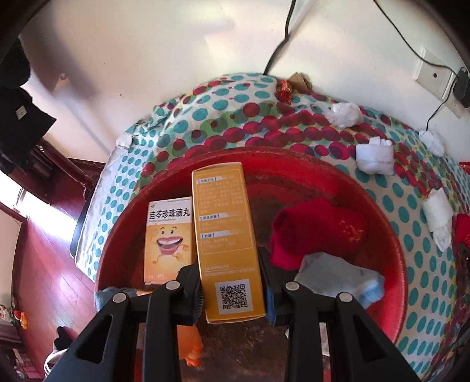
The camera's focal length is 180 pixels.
The camera's distance to the box seen at (229, 267) comes out to three inches.
